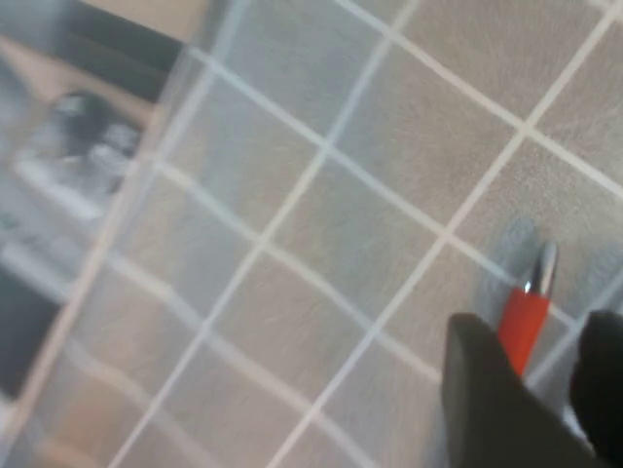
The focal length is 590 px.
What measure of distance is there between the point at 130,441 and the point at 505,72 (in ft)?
0.605

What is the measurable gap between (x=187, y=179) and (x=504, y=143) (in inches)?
4.14

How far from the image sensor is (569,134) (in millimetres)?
174

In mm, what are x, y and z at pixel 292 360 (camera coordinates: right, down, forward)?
(-4, 42, 205)

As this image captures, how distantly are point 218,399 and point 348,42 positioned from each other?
5.15 inches

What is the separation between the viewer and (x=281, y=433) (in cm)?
21.0

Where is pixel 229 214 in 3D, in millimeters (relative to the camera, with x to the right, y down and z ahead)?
(-26, -9, 204)

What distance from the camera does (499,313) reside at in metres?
0.185

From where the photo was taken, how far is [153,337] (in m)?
0.217

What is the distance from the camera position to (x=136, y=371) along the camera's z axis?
0.221m

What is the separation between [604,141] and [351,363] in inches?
4.07

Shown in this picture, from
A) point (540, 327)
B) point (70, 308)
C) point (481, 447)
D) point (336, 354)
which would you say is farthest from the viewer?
point (70, 308)

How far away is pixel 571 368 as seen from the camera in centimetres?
11.6

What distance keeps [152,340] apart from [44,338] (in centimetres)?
4.5

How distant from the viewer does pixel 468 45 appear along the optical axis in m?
0.177

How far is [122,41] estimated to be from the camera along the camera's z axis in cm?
20.1

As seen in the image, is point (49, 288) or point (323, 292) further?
point (49, 288)

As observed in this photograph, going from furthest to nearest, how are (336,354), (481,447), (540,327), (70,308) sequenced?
(70,308) > (336,354) > (540,327) > (481,447)

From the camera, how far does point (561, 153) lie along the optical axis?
176 mm

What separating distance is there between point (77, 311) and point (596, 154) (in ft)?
0.607

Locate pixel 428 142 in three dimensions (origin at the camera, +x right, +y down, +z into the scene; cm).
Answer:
(3.9, -3.1, 18.4)
